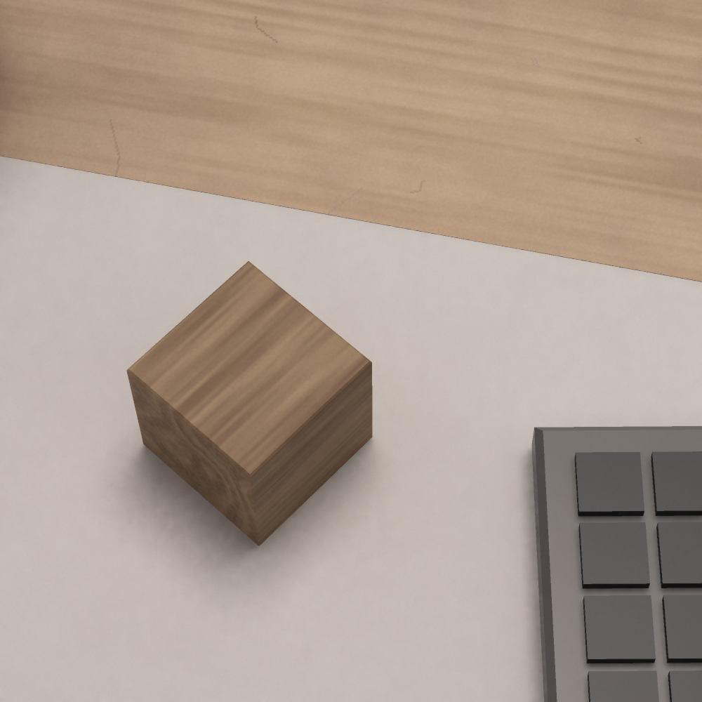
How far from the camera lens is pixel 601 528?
0.506 metres

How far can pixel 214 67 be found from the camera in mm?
594

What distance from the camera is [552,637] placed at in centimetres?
49.6

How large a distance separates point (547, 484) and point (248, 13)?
0.176m

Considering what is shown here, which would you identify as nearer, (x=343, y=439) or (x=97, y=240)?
(x=343, y=439)

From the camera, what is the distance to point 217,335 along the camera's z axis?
0.505 meters

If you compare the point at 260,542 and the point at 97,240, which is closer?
the point at 260,542

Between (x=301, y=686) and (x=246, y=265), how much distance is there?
10.4 centimetres

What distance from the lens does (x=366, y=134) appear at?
58.2 cm

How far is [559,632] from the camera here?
49.7 centimetres

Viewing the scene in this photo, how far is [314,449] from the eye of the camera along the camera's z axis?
0.509 metres

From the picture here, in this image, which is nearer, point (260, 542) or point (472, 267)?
point (260, 542)

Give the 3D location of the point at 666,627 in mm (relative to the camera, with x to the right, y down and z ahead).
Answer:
(75, 66, 494)

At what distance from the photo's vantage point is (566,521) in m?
0.510

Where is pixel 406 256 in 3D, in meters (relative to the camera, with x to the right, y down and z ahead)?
(0.015, -0.026, 0.563)

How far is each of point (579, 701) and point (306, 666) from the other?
68mm

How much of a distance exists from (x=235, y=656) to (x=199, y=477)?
45 mm

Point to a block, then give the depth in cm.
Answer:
[253,401], 49.6 cm
